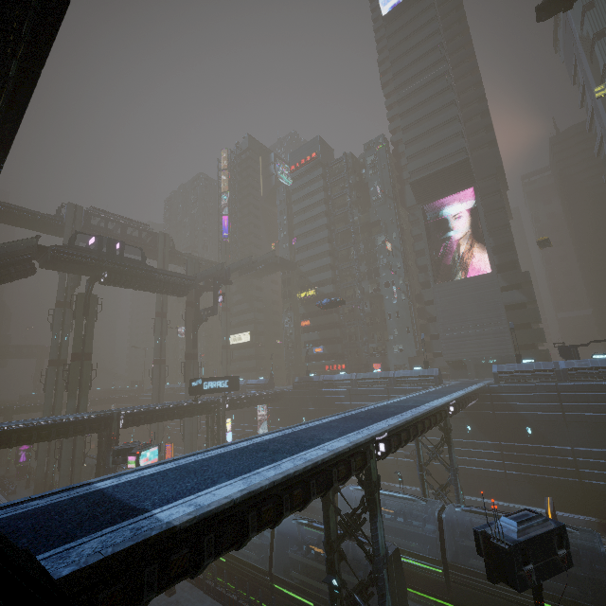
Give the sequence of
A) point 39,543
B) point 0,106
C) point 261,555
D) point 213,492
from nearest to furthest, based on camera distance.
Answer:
point 39,543, point 213,492, point 0,106, point 261,555

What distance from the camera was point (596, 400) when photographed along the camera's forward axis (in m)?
28.7

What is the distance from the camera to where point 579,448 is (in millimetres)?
28953

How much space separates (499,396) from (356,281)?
31.4 m

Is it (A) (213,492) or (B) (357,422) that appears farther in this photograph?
(B) (357,422)

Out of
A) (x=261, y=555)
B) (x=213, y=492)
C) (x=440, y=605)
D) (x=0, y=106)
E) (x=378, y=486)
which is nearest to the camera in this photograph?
(x=213, y=492)

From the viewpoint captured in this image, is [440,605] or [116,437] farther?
[116,437]

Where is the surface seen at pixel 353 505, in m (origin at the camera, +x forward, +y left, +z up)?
(24.53, -4.10, -16.37)

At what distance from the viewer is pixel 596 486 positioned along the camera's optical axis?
2791cm

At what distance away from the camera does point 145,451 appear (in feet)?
83.7

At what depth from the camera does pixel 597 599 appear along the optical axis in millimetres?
16688

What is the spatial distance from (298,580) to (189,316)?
41.0 meters

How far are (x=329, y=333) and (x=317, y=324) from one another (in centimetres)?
361

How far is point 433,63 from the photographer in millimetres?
52375

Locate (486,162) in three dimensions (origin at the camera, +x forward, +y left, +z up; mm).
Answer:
(50406, -30480, 23392)

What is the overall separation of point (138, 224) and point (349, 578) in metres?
66.8

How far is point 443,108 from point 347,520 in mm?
59492

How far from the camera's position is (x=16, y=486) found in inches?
1801

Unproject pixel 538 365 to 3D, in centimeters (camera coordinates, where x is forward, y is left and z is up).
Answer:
(3231, -2509, -661)

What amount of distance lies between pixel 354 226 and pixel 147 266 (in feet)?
127

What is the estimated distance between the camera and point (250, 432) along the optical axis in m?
55.0

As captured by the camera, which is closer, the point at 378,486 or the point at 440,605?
the point at 378,486

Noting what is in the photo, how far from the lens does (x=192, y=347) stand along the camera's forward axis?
5131 cm
